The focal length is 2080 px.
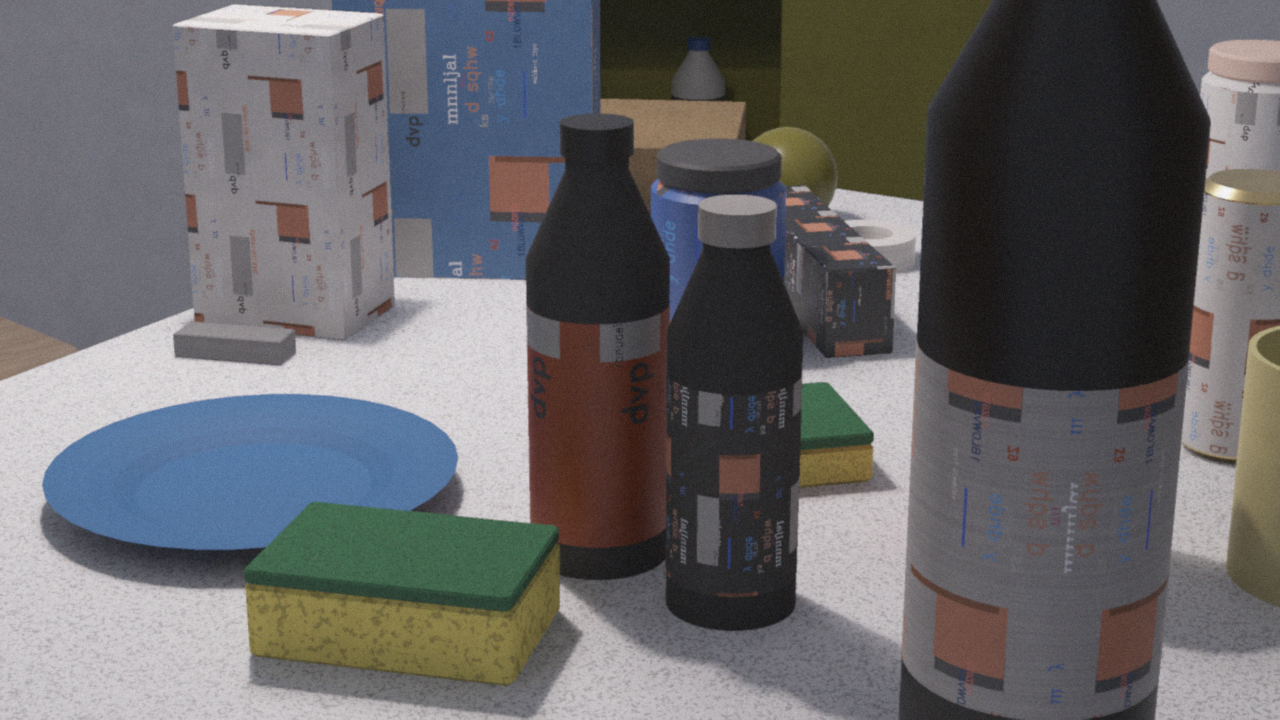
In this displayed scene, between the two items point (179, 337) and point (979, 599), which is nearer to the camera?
point (979, 599)

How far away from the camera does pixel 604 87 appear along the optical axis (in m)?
2.838

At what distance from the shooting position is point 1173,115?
0.627 m

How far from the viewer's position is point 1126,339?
0.640m

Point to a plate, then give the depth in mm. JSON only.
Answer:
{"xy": [244, 468], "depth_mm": 980}

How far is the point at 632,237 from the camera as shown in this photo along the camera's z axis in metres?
0.837

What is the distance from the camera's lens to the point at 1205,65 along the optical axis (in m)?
3.575

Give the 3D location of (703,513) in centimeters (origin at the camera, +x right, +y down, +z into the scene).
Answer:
(2.5, 6.0, 81.6)

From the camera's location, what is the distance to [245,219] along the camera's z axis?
1163 mm

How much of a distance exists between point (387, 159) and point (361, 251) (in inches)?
2.31

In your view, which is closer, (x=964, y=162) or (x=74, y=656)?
(x=964, y=162)

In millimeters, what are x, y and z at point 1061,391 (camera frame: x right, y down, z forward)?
(130, 10, 643)

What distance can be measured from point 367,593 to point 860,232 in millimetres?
615

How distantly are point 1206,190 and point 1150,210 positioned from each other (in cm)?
36.0

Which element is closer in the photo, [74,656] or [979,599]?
[979,599]

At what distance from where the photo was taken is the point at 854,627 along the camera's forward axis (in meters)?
0.833

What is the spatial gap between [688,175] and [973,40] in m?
0.461

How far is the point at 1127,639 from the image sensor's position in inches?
26.73
